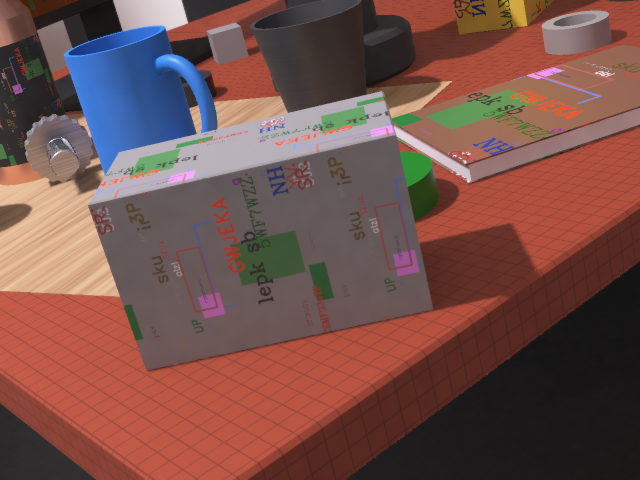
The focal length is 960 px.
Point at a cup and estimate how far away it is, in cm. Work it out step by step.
Location: (314, 52)
Edges: (267, 65), (363, 42)
Size in the image = sqrt((363 - 267)^2 + (65 - 42)^2) = 99 px
Physical size ≈ 7.0 cm
Distance = focal length * physical size / size in the image = 960 * 7.0 / 99 = 67.9 cm
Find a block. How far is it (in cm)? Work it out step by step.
Location: (227, 43)
Edges: (222, 26), (232, 60)
Size in the image = sqrt((232 - 222)^2 + (60 - 26)^2) = 35 px
Physical size ≈ 3.6 cm
Distance = focal length * physical size / size in the image = 960 * 3.6 / 35 = 98.7 cm
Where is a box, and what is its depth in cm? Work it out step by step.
Location: (262, 232)
Edges: (109, 266), (409, 200)
Size in the image = sqrt((409 - 109)^2 + (266 - 200)^2) = 307 px
Physical size ≈ 12.5 cm
Distance = focal length * physical size / size in the image = 960 * 12.5 / 307 = 39.1 cm
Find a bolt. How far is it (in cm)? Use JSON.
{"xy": [58, 148], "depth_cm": 66.7}
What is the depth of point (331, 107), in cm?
42.5
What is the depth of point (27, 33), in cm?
71.1
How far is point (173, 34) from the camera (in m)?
1.222
